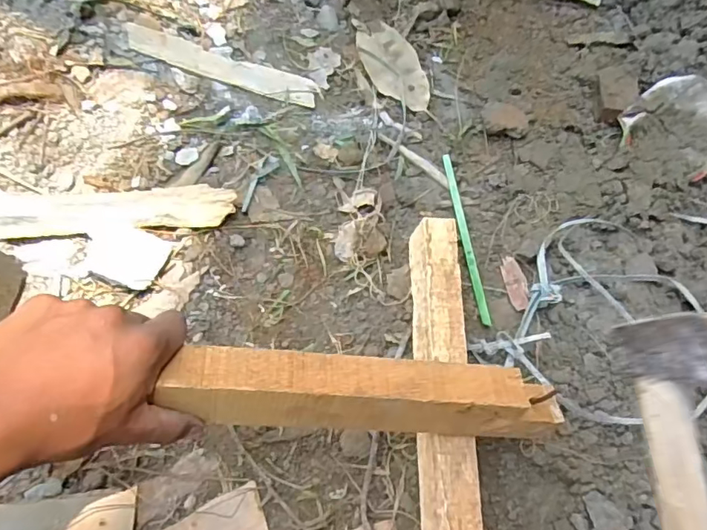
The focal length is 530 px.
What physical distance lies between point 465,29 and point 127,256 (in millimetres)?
516

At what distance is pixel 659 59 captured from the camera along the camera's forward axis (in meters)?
0.663

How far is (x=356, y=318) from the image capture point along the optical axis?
0.512m

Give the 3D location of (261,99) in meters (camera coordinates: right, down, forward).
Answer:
(-0.105, -0.189, 0.612)

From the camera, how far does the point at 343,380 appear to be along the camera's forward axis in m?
0.358

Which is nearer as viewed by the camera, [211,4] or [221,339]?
[221,339]

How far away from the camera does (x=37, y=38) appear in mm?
577

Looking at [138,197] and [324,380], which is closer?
[324,380]

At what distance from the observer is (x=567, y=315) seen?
517 millimetres

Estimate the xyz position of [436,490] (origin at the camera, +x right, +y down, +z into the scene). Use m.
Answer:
(0.064, 0.174, 0.412)

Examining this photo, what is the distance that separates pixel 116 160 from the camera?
538 mm

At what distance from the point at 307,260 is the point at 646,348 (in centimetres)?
32.1

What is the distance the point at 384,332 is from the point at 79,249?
0.299 m

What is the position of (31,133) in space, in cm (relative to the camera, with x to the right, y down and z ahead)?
(-32.4, -13.2, 53.8)

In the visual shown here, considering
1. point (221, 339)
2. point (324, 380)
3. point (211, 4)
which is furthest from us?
point (211, 4)

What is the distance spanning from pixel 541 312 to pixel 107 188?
1.452 ft

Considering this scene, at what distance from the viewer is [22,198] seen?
19.94 inches

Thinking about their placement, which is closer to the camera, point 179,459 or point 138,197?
point 179,459

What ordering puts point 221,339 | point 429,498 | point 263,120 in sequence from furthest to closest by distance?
point 263,120 > point 221,339 > point 429,498

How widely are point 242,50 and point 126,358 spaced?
0.449 meters

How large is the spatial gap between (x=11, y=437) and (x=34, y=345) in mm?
51

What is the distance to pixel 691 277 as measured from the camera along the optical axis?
531mm

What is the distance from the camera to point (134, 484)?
432 mm
